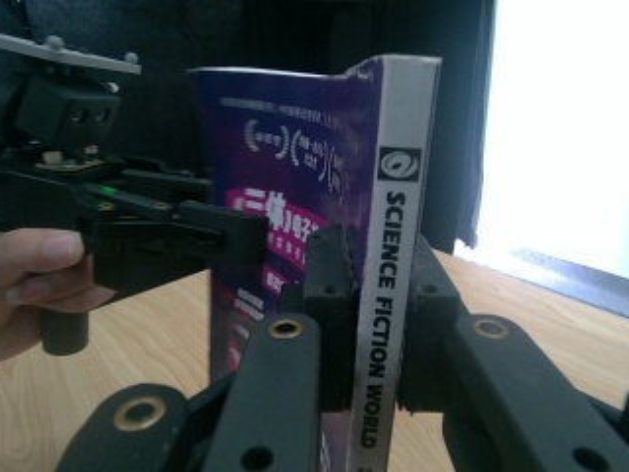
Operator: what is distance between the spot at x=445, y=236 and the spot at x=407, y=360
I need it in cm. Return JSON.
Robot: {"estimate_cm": 156.9}
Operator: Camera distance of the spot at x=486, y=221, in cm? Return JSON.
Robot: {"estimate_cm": 198.0}
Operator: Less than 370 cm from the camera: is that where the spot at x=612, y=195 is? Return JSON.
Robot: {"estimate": true}
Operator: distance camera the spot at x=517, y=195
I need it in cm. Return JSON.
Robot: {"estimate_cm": 181.7}
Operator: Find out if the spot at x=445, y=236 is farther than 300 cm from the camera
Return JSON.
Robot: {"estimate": false}
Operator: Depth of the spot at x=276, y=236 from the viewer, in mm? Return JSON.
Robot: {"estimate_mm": 199}
